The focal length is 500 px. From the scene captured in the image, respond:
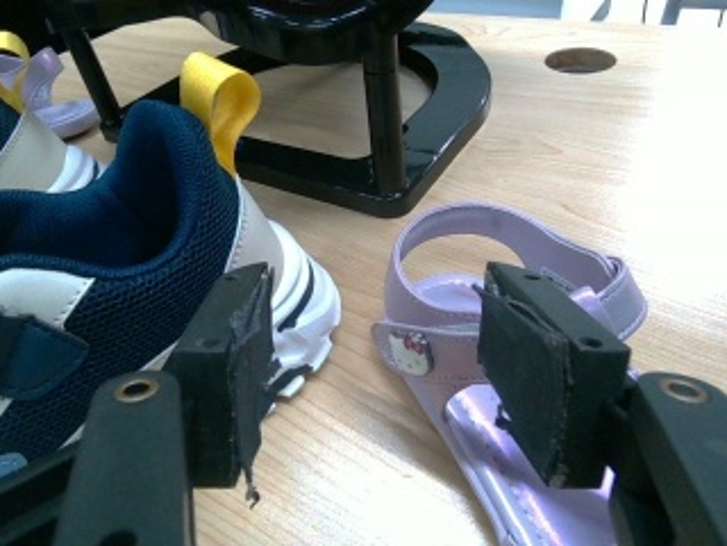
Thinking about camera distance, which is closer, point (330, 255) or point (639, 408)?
point (639, 408)

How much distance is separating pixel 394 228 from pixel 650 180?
138mm

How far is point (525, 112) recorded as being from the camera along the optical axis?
13.14 inches

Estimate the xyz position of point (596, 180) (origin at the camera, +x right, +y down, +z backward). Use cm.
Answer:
(12.5, -5.0, -27.2)

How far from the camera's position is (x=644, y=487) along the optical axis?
68mm

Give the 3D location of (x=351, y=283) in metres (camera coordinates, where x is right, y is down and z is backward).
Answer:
(-0.006, 0.005, -0.235)

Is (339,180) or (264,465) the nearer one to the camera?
(264,465)

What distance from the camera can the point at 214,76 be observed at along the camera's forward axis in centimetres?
14.7

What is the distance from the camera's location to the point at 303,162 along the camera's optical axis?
297 millimetres

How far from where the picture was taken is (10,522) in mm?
58

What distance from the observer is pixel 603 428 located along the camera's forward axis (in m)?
0.076

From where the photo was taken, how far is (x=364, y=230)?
0.860ft

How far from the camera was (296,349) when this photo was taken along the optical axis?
18.5 cm

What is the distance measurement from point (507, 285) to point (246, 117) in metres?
0.108

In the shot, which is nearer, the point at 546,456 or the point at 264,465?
the point at 546,456

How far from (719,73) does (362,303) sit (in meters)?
0.303

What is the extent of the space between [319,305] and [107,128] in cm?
27.9

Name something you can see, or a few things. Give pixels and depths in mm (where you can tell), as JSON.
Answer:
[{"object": "matching lilac strap sandal", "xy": [453, 358]}, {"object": "adjacent navy-and-white trainer", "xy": [69, 283], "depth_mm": 122}]
